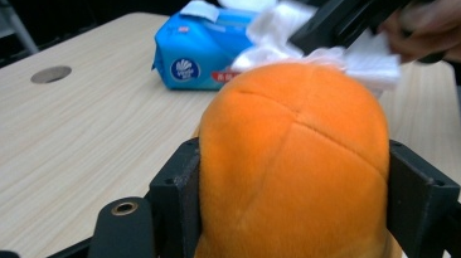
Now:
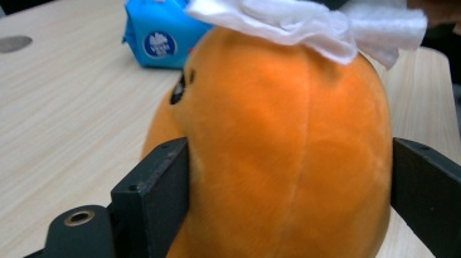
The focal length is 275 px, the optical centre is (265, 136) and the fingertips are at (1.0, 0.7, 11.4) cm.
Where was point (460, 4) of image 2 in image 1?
[445, 35]
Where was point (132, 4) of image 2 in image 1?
[161, 35]
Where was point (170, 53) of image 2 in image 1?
[194, 76]
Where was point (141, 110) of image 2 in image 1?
[171, 129]
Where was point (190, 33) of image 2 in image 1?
[213, 59]
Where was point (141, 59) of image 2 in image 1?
[168, 83]
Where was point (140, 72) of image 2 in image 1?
[167, 94]
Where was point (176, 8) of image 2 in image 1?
[199, 37]
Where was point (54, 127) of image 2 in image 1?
[99, 147]
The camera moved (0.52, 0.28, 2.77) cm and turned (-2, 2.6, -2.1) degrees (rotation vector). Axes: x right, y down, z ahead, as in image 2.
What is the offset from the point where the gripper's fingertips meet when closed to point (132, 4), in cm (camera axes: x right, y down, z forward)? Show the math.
In image 1: (161, 35)
Lens distortion: small
With the camera's turn undone = (161, 35) rotated by (2, -2.6, 2.1) degrees = (149, 18)
Disparity in x = 149 - 132 = 17 px
Pixels from centre = 149 - 265 = -116 px
Depth = (focal length * move right - pixels from centre * move ahead) / disparity = (275 * 0.52 - (-116) * 2.77) / 17 = (143 - (-321.32)) / 17 = 464.32 / 17 = 27.3 cm
Right of the camera ~ -13.4 cm
Down from the camera ~ -13.3 cm
From the fingertips = (right, down, depth) - fingertips = (-13.4, -13.3, 27.3) - (1.0, 0.7, 11.4) = (-14.4, -14.0, 15.9) cm
Between the fingers? no
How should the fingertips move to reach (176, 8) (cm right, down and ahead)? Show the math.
In image 1: (199, 37)
Lens distortion: small
With the camera's turn undone = (199, 37) rotated by (2, -2.6, 2.1) degrees = (189, 22)
Disparity in y = 22 - 8 = 14 px
Pixels from centre = 22 - 136 = -114 px
Depth = (focal length * move down - pixels from centre * move ahead) / disparity = (275 * 0.28 - (-114) * 2.77) / 14 = (77 - (-315.78)) / 14 = 392.78 / 14 = 28.1 cm
Right of the camera ~ -9.2 cm
Down from the camera ~ -13.2 cm
From the fingertips = (right, down, depth) - fingertips = (-9.2, -13.2, 28.1) - (1.0, 0.7, 11.4) = (-10.2, -13.9, 16.7) cm
Between the fingers? no
